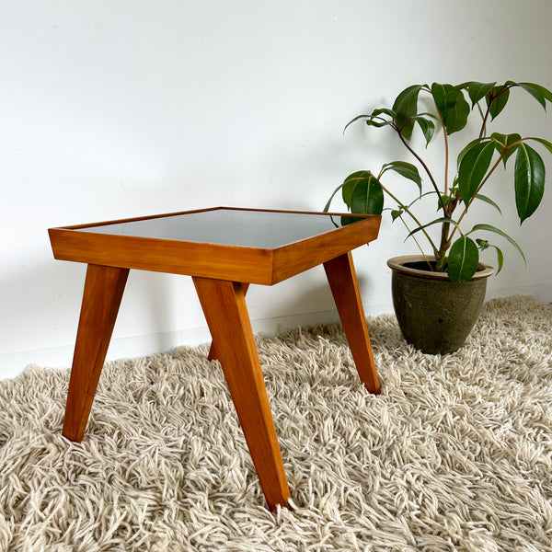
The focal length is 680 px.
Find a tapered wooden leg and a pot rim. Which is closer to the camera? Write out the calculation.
Tapered wooden leg: at (245, 381), depth ≈ 99.5 cm
Pot rim: at (429, 273), depth ≈ 147.6 cm
Compare the depths: 99.5 < 147.6
Closer to the camera: tapered wooden leg
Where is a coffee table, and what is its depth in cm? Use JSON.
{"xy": [222, 298], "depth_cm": 98.9}
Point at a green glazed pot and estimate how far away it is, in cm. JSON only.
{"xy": [435, 304], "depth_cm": 148.4}
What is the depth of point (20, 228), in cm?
137.5
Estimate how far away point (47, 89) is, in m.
1.337
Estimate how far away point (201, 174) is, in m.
1.514
